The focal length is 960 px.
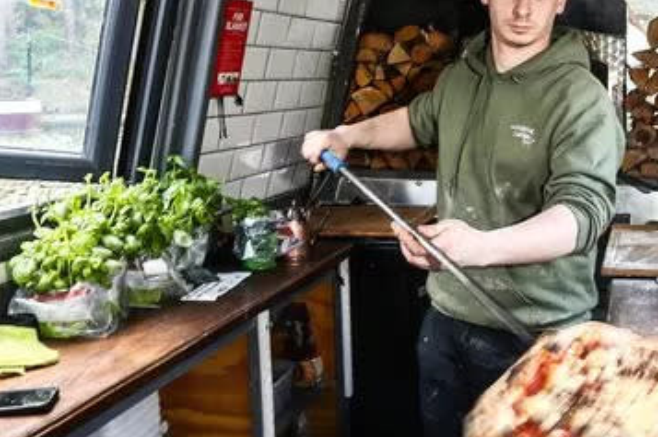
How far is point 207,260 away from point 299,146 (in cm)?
127

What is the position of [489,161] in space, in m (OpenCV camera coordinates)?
(0.51, -0.18, 3.00)

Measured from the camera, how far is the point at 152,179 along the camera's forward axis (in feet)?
11.0

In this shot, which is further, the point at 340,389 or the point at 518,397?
the point at 340,389

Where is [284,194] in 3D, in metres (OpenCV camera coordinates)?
(-0.21, -0.12, 4.88)

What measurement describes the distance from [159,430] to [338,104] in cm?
236

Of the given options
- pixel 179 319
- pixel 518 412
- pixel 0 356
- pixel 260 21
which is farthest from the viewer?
pixel 260 21

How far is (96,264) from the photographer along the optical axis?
283 centimetres

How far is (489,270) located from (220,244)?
131 cm

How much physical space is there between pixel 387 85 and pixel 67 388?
112 inches

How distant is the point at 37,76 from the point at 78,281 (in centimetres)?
88

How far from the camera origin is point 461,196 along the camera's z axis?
308cm

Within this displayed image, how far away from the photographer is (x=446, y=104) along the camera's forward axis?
10.5 feet

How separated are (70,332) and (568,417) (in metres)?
1.53

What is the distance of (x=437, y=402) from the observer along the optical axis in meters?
3.13

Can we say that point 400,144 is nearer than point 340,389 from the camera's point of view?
Yes

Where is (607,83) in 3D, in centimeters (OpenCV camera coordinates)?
(134, -65, 452)

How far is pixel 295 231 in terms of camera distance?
152 inches

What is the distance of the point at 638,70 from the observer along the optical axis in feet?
14.7

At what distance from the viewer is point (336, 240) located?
4244 millimetres

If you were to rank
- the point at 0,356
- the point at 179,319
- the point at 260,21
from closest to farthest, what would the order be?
the point at 0,356
the point at 179,319
the point at 260,21

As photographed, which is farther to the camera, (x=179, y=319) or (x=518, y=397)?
(x=179, y=319)

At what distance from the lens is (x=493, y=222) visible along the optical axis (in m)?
2.99
